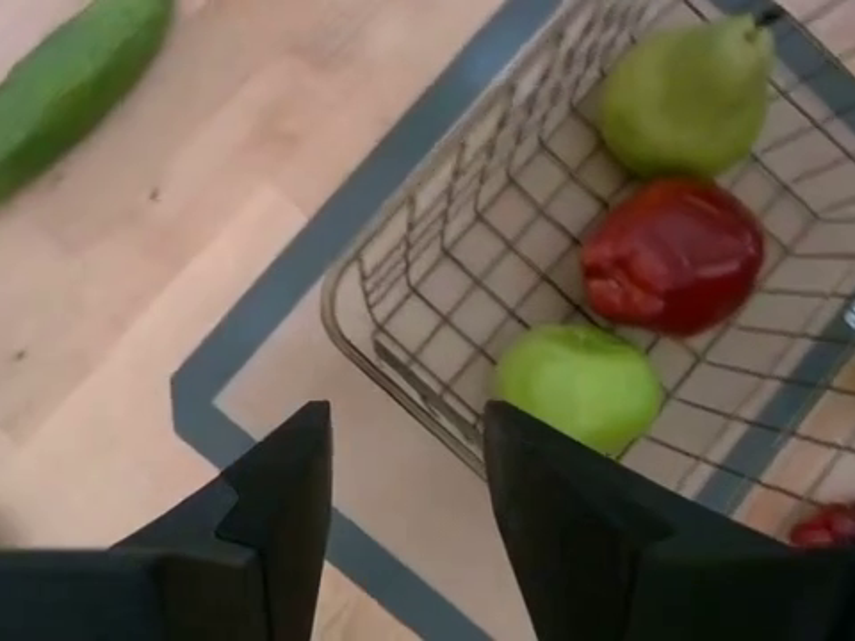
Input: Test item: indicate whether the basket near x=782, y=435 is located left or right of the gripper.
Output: Right
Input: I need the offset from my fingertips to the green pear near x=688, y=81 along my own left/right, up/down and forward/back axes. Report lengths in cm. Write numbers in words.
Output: Fourteen centimetres right, seven centimetres up, nineteen centimetres forward
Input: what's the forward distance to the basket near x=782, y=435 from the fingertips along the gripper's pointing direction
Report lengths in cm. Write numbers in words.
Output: Twenty centimetres
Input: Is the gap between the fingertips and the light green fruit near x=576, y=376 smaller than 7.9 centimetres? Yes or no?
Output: No
